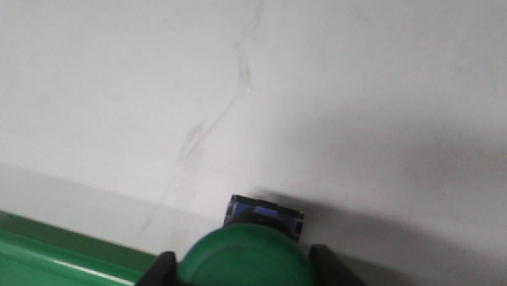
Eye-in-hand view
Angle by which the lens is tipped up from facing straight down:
7°
